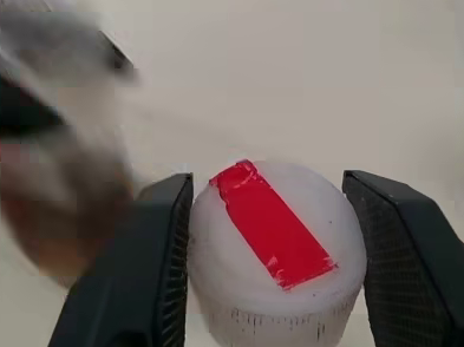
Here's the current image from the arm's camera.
- how long is the red strip
(in cm) Just the number.
= 2.6
